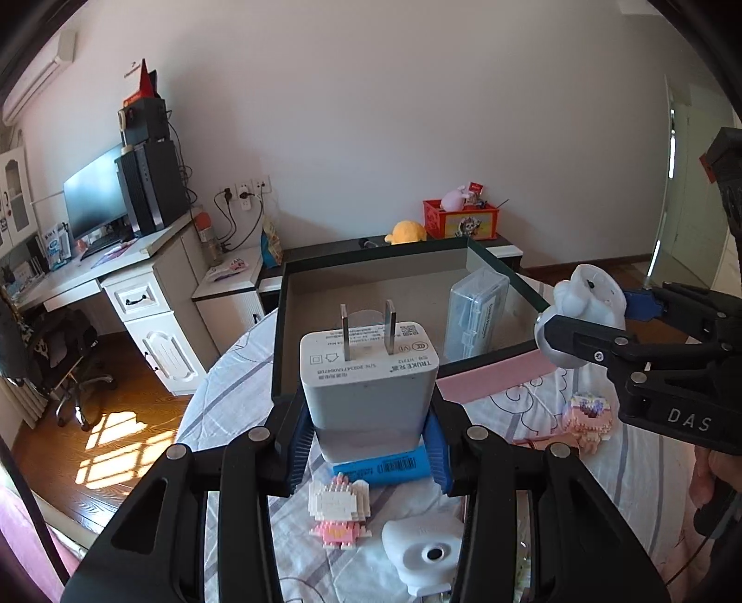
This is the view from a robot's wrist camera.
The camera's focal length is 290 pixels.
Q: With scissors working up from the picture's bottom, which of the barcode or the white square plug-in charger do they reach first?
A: the barcode
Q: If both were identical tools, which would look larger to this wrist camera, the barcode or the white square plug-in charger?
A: the white square plug-in charger
